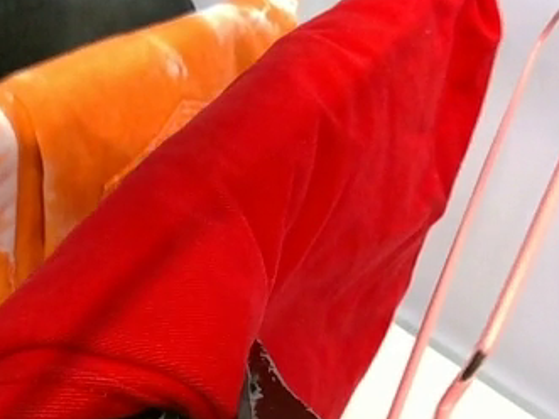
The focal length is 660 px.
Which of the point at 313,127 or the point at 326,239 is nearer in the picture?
the point at 313,127

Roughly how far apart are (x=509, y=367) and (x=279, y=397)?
620 millimetres

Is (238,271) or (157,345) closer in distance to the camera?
(157,345)

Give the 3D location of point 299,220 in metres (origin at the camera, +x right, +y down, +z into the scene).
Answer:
(0.005, 0.003, 0.163)

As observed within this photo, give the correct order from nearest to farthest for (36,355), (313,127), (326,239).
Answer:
(36,355)
(313,127)
(326,239)

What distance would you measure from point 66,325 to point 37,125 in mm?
194

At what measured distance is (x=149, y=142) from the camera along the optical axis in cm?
33.8

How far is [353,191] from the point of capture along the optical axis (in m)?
0.19

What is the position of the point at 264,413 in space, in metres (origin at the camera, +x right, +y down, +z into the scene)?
(-0.002, 0.030, 0.095)

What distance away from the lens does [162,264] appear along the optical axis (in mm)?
113

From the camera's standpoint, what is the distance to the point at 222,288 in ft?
0.38

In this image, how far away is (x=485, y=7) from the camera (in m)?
0.27

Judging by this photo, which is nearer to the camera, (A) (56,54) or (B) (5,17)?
(B) (5,17)

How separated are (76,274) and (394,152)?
13.1 cm

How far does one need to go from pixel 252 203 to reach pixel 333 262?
0.07 metres

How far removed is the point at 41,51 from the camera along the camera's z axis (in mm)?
356

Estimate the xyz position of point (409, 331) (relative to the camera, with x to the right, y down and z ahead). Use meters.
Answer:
(0.131, 0.124, 0.673)

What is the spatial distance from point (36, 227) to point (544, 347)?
0.52m

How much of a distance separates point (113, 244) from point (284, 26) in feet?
1.14

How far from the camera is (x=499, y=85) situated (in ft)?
1.86

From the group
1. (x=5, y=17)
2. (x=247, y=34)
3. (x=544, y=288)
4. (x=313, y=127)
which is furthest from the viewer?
(x=544, y=288)

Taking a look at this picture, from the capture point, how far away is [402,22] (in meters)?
0.22

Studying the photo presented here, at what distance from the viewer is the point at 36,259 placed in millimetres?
302
